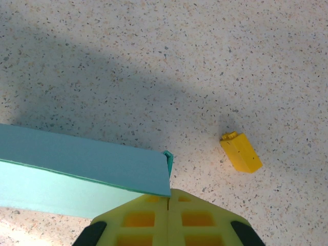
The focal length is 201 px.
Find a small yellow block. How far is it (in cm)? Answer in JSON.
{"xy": [241, 152], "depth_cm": 19.6}
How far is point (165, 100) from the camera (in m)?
0.225
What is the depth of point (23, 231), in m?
0.191
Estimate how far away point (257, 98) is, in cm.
24.0
